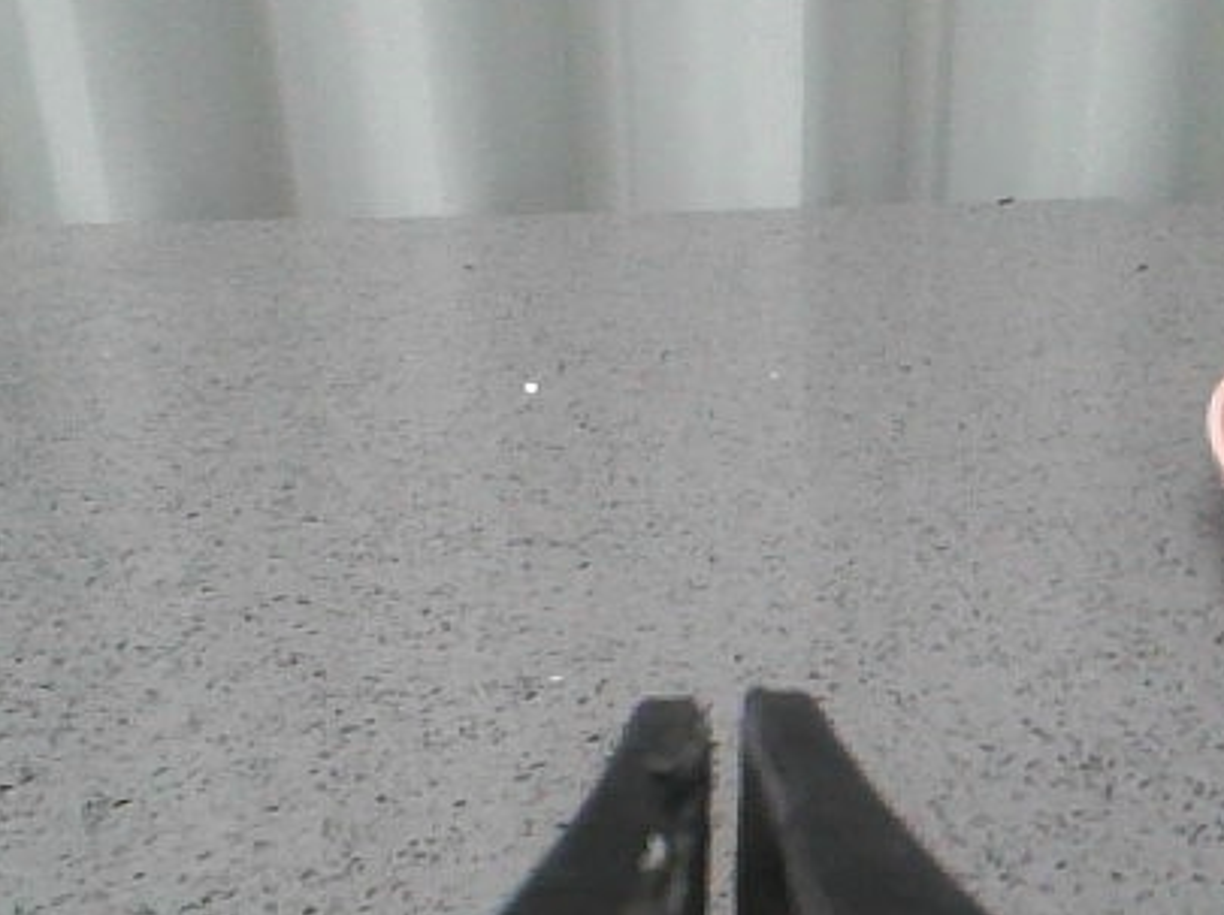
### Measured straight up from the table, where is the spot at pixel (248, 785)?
0.0 centimetres

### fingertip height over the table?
8.3 centimetres

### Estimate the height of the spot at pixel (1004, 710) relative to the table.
0.0 centimetres

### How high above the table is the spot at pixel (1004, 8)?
8.4 centimetres

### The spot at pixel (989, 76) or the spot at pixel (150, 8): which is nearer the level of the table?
the spot at pixel (989, 76)

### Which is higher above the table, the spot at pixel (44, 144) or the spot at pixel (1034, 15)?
the spot at pixel (1034, 15)

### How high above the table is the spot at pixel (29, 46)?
7.6 centimetres

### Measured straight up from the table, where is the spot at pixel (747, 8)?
8.6 centimetres

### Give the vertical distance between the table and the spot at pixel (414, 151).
2.8 centimetres

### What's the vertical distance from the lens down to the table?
15.9 centimetres

